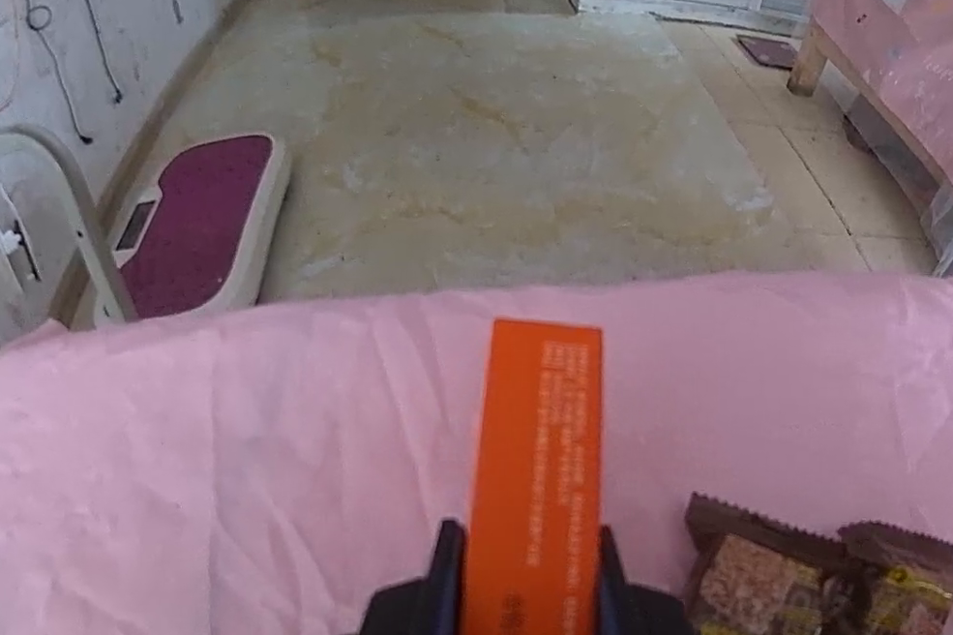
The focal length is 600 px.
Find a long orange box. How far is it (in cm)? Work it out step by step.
Location: (536, 509)
Edges: (467, 548), (599, 556)
Size in pixels = sqrt((599 - 467)^2 + (556 - 548)^2) = 132 px
Physical size: about 2.3 cm
Distance = focal length * physical size / size in pixels = 600 * 2.3 / 132 = 10.5 cm
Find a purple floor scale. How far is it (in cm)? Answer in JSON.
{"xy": [189, 226], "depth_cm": 108.0}
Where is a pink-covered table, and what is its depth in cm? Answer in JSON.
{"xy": [176, 489], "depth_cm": 15.1}
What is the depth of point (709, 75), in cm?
171.2
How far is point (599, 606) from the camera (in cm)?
9.6
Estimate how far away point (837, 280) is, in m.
0.204
